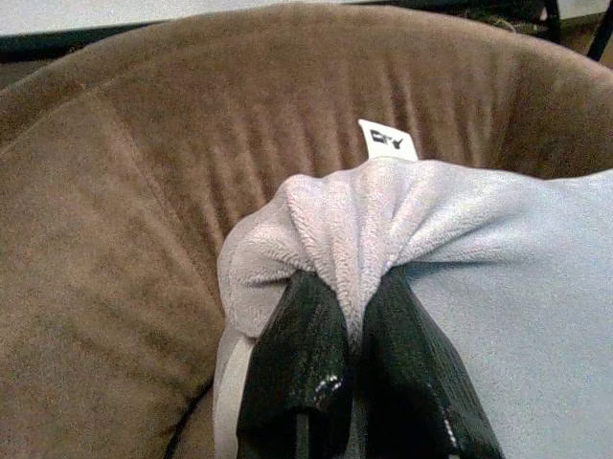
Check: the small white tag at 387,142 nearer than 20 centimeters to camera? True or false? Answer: False.
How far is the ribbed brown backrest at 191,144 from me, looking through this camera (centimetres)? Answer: 39.4 centimeters.
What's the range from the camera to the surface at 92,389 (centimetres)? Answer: 30.4 centimeters.
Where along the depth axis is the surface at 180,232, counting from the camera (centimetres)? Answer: 39.0 centimeters.
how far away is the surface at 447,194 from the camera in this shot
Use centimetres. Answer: 10.7 centimeters.
